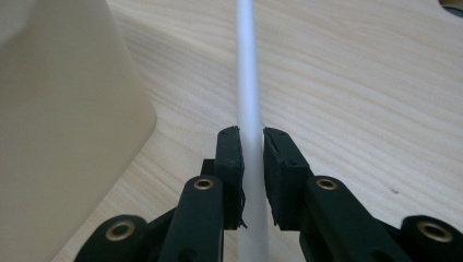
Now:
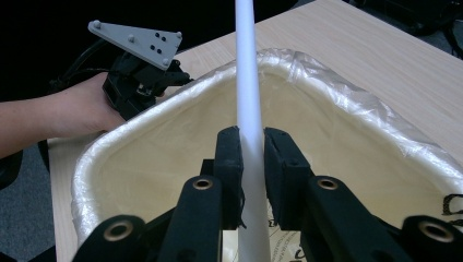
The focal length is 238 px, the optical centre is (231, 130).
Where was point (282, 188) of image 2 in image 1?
on the gripper
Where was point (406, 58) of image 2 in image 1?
out of view
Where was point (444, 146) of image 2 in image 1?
out of view
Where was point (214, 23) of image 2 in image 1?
out of view
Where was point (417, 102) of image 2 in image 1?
out of view
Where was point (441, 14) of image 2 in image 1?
out of view
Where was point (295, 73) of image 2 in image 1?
out of view
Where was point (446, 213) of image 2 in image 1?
out of view
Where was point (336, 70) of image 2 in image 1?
out of view
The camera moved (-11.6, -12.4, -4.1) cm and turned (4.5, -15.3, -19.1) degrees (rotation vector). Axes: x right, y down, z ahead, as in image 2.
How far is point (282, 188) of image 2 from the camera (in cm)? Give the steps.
Match in image 1: it moves with the camera, so can't triangulate
Depth by eye ≈ 7.7 cm
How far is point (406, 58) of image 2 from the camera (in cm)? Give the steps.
Match in image 1: out of view, so can't triangulate
Depth by eye ≈ 37.5 cm
